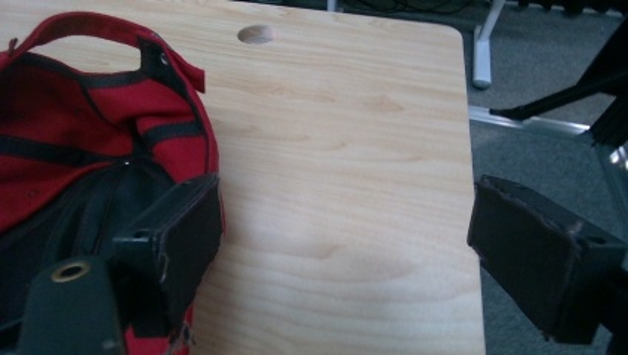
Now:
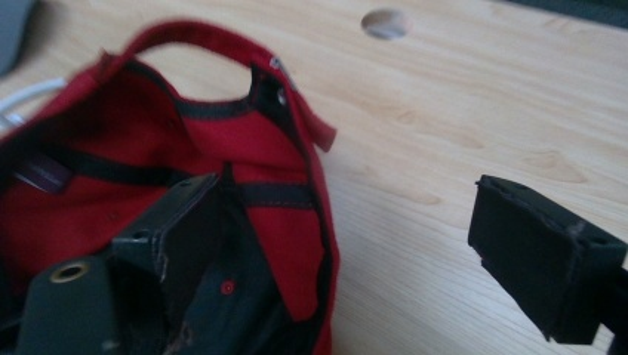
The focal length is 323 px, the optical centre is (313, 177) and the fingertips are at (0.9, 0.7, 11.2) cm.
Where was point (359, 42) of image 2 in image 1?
[237, 48]
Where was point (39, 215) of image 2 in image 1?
out of view
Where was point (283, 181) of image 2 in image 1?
[177, 121]
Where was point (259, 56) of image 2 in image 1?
[143, 32]
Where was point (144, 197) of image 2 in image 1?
[62, 175]
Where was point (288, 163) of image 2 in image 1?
[178, 108]
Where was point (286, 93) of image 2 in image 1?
[166, 54]
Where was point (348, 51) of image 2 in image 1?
[230, 54]
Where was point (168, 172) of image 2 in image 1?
[81, 153]
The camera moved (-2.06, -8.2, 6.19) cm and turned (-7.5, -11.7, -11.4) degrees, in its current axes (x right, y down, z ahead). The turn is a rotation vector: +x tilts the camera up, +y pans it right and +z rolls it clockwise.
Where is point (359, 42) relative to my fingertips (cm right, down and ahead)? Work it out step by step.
In image 1: (237, 48)
Lens distortion: small
Without the rotation = (237, 48) rotated by (7.5, 11.7, 11.4) degrees = (334, -8)
Shift in y = -8 - 42 = -50 px
Pixels from centre = -8 - 177 = -185 px
Depth = (focal length * move down - pixels from centre * move ahead) / shift = (323 * (-8.2) - (-185) * 6.19) / (-50) = (-2648.6 - (-1145.15)) / (-50) = -1503.45 / (-50) = 30.1 cm
Right of the camera = (x - centre x) * depth / focal length = (359 - 313) * 30.1 / 323 = 4.3 cm
Down from the camera = (y - centre y) * depth / focal length = (42 - 177) * 30.1 / 323 = -12.6 cm
From the fingertips = (right, down, depth) - fingertips = (4.3, -12.6, 30.1) - (0.9, 0.7, 11.2) = (3.4, -13.3, 18.9) cm
Would closing now pinch that exact spot? no
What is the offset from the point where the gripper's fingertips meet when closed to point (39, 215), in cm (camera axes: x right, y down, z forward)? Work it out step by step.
In image 1: out of view, so can't triangulate
Depth by eye ≈ 19.1 cm
Right of the camera ≈ -16.4 cm
Down from the camera ≈ 2.3 cm
From the fingertips = (right, down, depth) - fingertips = (-16.4, 2.3, 19.1) - (0.9, 0.7, 11.2) = (-17.3, 1.6, 7.9) cm
Would closing now pinch that exact spot? no
